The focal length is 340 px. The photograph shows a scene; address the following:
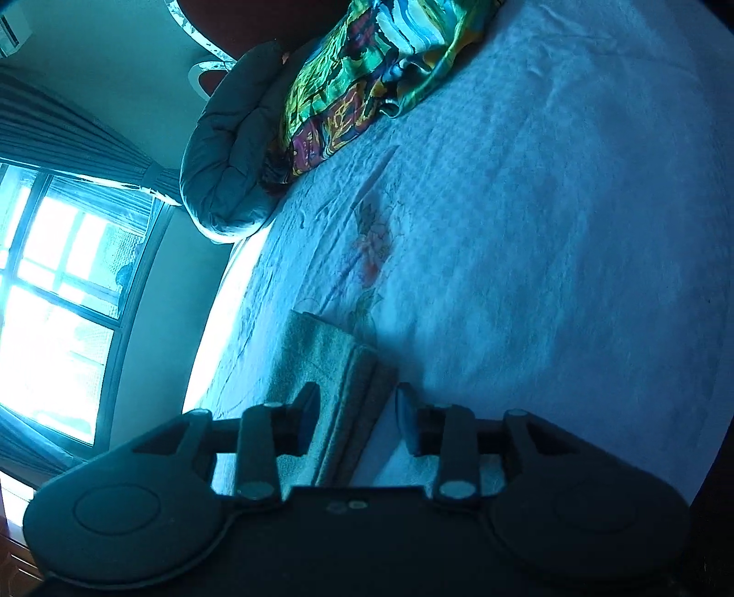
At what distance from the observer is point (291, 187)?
2.018 ft

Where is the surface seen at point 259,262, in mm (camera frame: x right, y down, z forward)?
(-184, -92, 601)

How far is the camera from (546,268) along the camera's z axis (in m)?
0.117

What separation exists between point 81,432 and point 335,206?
7.423ft

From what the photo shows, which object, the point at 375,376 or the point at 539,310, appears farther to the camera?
the point at 375,376

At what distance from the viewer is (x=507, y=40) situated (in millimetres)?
164

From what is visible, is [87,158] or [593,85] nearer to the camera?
[593,85]

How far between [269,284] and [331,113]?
0.873 feet

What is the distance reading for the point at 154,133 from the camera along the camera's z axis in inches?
54.59

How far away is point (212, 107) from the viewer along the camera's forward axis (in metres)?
0.622

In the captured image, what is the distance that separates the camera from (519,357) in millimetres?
117

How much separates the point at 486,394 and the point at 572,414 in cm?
3.8

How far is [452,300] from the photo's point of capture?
0.155 meters

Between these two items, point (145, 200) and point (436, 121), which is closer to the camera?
point (436, 121)

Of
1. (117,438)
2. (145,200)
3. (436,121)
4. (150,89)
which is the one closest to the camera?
(436,121)

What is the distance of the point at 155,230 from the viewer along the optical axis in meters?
1.582

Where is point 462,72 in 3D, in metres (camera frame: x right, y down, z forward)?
(0.079, -0.186, 0.208)

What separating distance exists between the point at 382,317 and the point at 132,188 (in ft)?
6.017

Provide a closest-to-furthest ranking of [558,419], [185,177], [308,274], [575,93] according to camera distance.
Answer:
[558,419] < [575,93] < [308,274] < [185,177]

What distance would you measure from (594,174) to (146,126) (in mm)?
1996

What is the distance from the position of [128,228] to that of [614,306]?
2291mm

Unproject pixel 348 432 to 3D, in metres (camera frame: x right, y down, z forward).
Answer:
(-0.006, 0.061, 0.168)

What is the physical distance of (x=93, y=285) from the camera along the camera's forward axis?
1620mm
